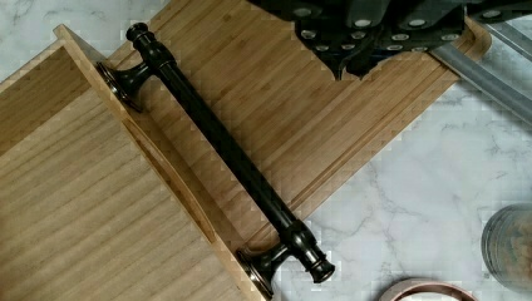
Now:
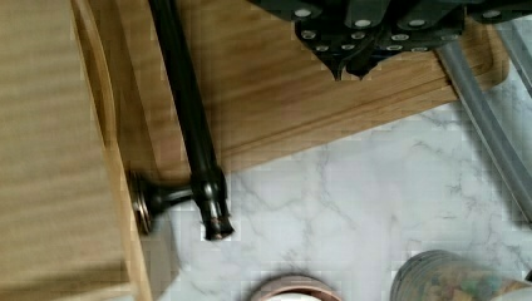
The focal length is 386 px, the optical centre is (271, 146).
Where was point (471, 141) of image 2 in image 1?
[487, 105]
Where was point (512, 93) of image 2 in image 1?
[502, 51]
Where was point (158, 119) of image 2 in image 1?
[228, 201]
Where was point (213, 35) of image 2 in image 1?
[242, 116]
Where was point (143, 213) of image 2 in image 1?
[260, 281]
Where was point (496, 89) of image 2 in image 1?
[487, 54]
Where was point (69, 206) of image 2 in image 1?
out of view
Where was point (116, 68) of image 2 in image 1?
[185, 177]
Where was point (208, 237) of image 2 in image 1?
[318, 281]
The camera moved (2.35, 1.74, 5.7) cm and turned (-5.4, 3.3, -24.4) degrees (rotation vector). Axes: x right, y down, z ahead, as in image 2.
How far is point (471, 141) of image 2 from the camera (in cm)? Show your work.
Same point in image 1: (487, 105)
Lens distortion: small
With the camera's turn undone = (487, 105) rotated by (5.4, -3.3, 24.4) degrees = (465, 157)
Parallax in y = 157 − 141 = 16 px
Pixels from centre = 157 − 146 = 11 px
Depth = (focal length × move down − pixels from centre × move ahead) / parallax = (386 × 1.74 − 11 × 5.7) / 16 = (671.64 − 62.7) / 16 = 608.94 / 16 = 38.1 cm
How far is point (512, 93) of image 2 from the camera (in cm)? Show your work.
Same point in image 1: (502, 51)
Lens distortion: small
With the camera's turn undone = (502, 51) rotated by (5.4, -3.3, 24.4) degrees = (502, 115)
Parallax in y = 115 − 93 = 22 px
Pixels from centre = 115 − 146 = -31 px
Depth = (focal length × move down − pixels from centre × move ahead) / parallax = (386 × 1.74 − (-31) × 5.7) / 22 = (671.64 − (-176.7)) / 22 = 848.34 / 22 = 38.6 cm
